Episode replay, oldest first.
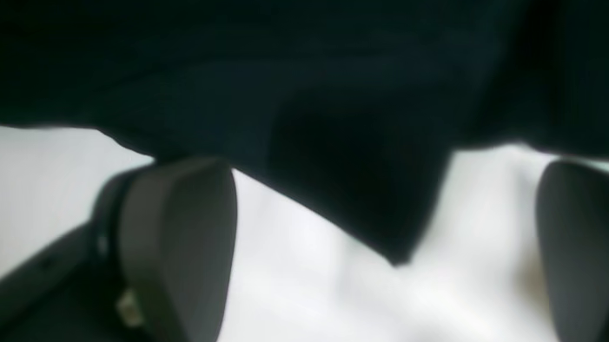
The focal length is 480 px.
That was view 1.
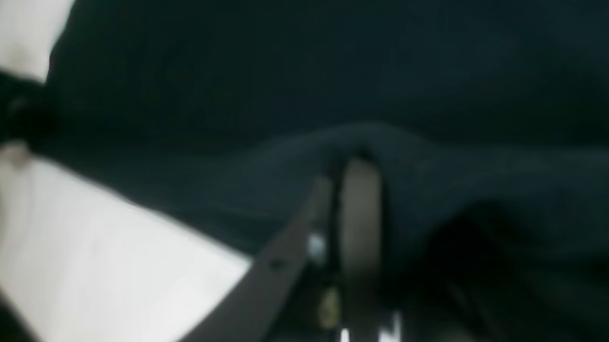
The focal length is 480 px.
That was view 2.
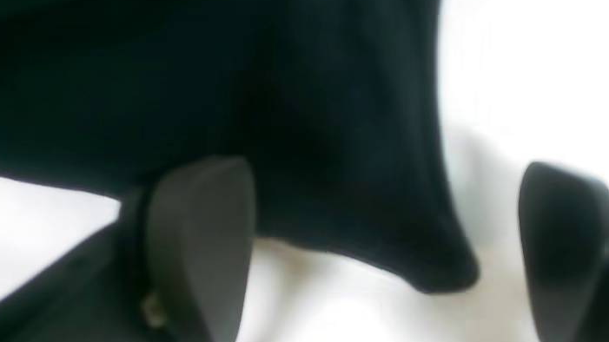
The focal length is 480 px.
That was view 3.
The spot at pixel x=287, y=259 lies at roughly 17 centimetres from the camera.
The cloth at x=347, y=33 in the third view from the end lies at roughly 20 centimetres from the camera.
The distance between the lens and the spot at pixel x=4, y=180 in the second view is 56 centimetres.
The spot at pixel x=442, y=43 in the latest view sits 16 centimetres from the camera.
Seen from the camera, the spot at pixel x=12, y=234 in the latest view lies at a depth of 20 centimetres.
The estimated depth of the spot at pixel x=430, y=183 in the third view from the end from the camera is 18 centimetres.
